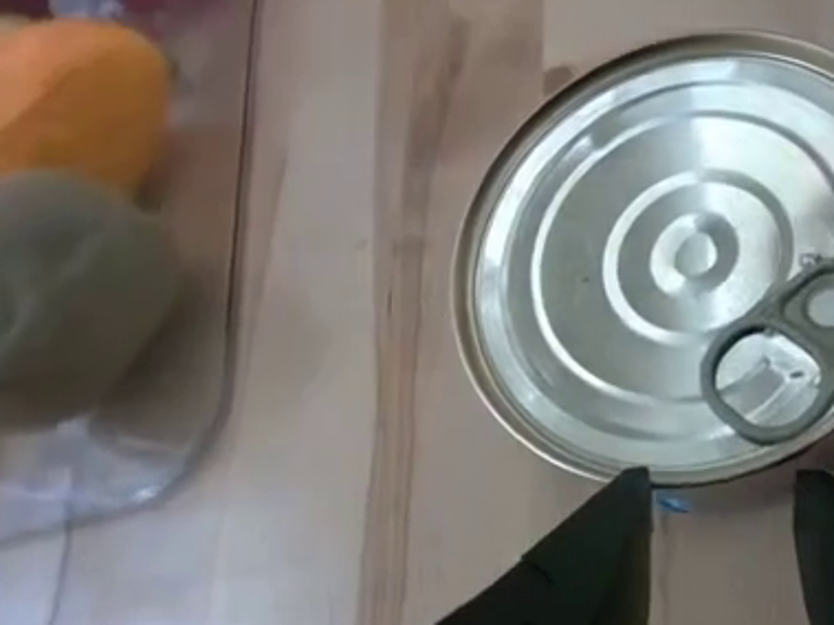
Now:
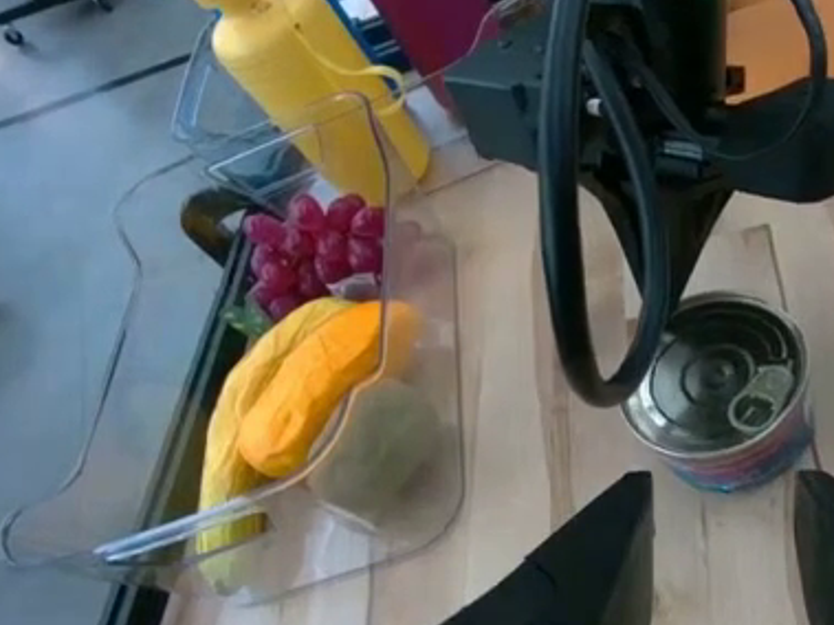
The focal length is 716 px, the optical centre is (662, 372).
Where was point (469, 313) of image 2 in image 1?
[274, 62]
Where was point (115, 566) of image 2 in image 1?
out of view
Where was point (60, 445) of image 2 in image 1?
hidden
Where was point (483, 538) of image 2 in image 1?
[253, 489]
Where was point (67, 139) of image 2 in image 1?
out of view
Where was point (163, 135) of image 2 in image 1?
out of view
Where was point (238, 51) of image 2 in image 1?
out of view
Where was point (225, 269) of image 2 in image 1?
out of view
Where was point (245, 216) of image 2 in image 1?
out of view
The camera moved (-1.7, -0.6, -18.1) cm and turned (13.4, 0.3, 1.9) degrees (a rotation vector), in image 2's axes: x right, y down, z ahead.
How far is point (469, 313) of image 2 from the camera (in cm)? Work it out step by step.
In image 1: (274, 62)
Lens distortion: small
Without the rotation = (274, 62) rotated by (-13.4, -0.3, -1.9) degrees = (288, 257)
Shift in x = 288 - 469 = -181 px
Pixels from centre = 288 - 662 = -374 px
Depth = (focal length · move right - pixels from centre · move ahead) / shift = (716 · (-1.7) - (-374) · (-18.1)) / (-181) = (-1217.2 - 6769.4) / (-181) = -7986.6 / (-181) = 44.1 cm
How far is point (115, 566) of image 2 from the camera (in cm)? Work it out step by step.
In image 1: out of view, so can't triangulate
Depth ≈ 29.3 cm
